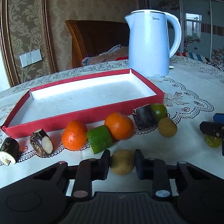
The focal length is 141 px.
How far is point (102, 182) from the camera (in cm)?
15.3
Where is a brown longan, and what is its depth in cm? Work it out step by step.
Pixel: (122, 162)
Opposite edges: (122, 149), (122, 175)
Span in the image = 175 - 149 = 26 px
Real span ≈ 2.7 cm
Distance from the camera = focal length × real span / span in the image = 141 × 2.7 / 26 = 14.6 cm
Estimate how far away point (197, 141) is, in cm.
19.6
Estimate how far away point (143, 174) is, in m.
0.10
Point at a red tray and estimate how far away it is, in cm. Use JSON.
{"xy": [86, 116], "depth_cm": 23.5}
